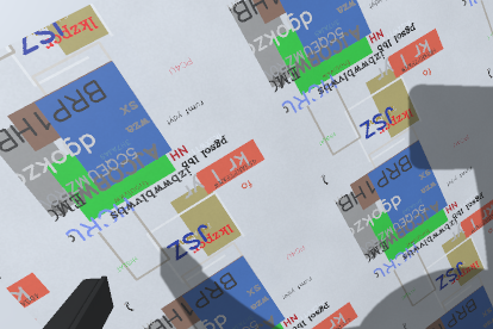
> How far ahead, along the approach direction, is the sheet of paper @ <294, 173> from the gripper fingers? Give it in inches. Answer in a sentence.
To be level with the sheet of paper @ <294, 173>, the gripper must still advance 1.8 in.
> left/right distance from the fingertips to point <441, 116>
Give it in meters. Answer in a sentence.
In the left-right direction, point <441, 116> is displaced from the claw by 0.052 m right.
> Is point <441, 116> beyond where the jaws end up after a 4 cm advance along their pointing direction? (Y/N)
Y
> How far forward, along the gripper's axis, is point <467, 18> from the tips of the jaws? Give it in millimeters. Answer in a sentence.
The forward distance from the fingertips along the tool axis to point <467, 18> is 78 mm.
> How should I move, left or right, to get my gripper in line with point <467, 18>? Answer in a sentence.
To reach point <467, 18>, the hand has to go right.
